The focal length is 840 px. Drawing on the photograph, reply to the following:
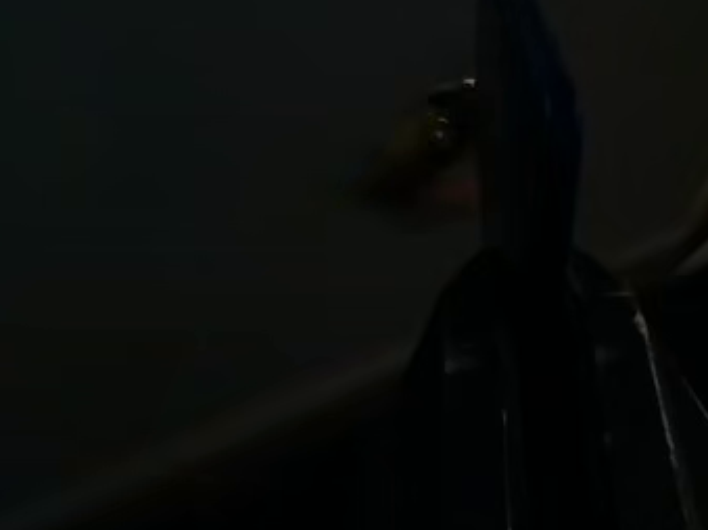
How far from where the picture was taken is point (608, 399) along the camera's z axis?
2.90 inches

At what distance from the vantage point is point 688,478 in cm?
6.9

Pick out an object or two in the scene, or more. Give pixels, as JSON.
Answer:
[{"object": "blue tag", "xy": [516, 103]}]

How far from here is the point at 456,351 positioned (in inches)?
3.29

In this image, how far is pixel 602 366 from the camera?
0.076 m

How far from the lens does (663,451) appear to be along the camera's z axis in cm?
7.0
